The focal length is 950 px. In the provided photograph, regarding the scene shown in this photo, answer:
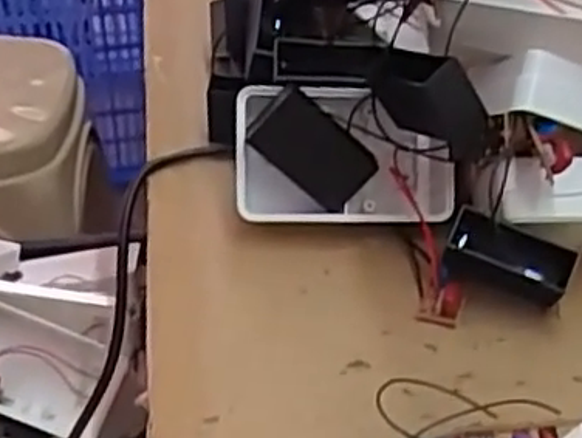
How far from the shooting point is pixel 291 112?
389 millimetres

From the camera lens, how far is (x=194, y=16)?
34.32 inches

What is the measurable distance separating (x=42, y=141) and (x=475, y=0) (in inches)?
30.60

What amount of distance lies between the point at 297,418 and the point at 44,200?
773 millimetres

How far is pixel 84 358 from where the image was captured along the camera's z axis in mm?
562

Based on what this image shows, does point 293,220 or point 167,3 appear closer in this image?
point 293,220

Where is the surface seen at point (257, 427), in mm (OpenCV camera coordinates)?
(-11, 70, 318)

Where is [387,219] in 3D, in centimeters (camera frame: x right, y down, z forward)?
(4.1, 0.0, 39.5)

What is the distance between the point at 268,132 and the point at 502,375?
0.13m

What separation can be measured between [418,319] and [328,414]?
0.06 m

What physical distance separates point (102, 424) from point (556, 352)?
303 millimetres

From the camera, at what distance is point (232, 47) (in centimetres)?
51.4

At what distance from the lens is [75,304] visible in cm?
56.9

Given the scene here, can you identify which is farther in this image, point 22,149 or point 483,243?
point 22,149

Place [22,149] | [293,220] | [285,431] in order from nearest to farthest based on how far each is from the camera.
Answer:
1. [285,431]
2. [293,220]
3. [22,149]

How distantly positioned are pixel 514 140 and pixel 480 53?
1.77 inches

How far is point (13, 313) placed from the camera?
55.5 cm

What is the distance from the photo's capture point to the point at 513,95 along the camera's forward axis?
343mm

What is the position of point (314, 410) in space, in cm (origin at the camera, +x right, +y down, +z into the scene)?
(0.8, 6.6, 32.3)

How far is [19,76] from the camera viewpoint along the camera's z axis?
44.87 inches

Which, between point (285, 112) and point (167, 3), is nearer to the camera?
point (285, 112)

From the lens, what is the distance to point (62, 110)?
3.620 ft

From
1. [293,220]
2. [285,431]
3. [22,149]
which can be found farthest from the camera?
[22,149]
